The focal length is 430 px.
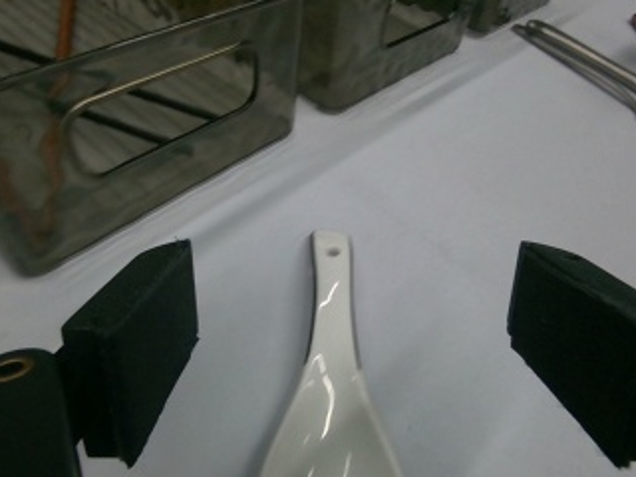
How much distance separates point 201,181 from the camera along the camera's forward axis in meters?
0.21

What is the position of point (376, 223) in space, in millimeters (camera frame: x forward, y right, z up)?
(204, 28, 7)

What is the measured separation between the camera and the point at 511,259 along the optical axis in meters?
0.20

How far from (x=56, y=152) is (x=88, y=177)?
1.6 cm

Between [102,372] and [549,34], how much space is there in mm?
419

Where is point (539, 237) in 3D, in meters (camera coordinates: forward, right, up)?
(0.211, 0.108, 0.000)

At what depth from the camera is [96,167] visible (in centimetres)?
20.3

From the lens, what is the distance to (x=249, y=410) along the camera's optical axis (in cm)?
14.2

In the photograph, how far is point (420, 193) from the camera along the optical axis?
0.22 m

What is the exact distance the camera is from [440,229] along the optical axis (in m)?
0.21

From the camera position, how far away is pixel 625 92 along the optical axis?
0.31 meters

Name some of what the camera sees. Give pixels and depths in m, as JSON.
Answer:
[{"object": "glossy white ceramic spoon", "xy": [322, 396], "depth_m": 0.138}]

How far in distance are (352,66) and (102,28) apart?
17.9 cm

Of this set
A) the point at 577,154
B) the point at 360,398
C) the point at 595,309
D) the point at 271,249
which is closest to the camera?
the point at 595,309

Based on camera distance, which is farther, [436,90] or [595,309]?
[436,90]

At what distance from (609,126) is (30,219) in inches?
13.01

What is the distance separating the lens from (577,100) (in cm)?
30.2
